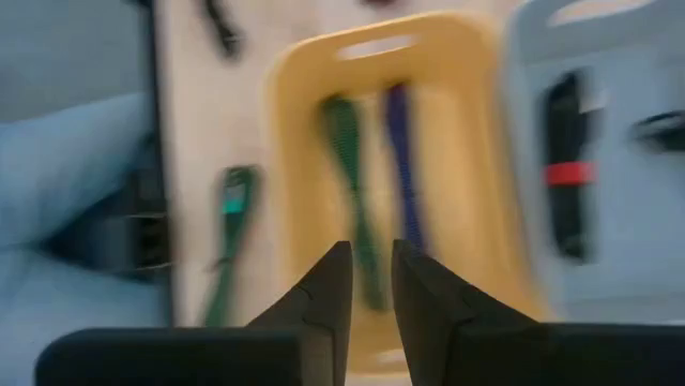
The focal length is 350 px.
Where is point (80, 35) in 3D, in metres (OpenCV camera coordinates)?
(-0.978, -0.603, 1.297)

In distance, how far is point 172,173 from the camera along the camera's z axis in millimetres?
319

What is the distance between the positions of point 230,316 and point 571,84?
0.317 metres

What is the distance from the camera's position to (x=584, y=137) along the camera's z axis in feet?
0.773

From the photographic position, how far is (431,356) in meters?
0.074

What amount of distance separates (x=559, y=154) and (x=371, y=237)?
14.5 centimetres

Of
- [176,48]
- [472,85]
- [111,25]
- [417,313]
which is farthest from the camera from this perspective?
[111,25]

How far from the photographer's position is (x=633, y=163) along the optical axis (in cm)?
24.7

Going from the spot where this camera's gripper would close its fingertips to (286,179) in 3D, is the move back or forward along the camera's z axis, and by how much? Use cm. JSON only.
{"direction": "forward", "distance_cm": 11.1}

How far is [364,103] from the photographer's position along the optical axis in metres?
0.286

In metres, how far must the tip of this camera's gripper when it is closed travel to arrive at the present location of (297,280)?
0.115

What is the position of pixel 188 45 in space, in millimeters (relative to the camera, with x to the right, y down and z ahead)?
(-144, -143, 328)

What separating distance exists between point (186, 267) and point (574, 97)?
33.3 centimetres

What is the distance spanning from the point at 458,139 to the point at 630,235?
0.139 metres

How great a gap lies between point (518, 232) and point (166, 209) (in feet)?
0.902

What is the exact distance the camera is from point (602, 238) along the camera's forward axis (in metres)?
0.255

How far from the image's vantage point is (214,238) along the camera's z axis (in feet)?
0.997

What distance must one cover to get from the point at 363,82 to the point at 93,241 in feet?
1.907

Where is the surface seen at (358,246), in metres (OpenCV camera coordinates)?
(0.015, 0.040, 0.273)

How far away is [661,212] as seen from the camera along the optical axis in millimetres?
242

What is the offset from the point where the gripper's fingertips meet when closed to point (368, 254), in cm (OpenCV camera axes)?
(1.3, 2.8, 16.1)

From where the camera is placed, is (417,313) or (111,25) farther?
(111,25)

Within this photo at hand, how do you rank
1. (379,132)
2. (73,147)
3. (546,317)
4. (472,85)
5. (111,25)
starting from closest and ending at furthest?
(546,317) → (472,85) → (379,132) → (73,147) → (111,25)

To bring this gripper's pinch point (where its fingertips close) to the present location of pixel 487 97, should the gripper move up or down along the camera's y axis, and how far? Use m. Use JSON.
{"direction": "up", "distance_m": 0.083}

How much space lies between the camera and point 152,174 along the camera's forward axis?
306 mm

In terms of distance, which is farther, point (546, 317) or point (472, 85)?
point (472, 85)

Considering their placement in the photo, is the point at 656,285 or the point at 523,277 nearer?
the point at 523,277
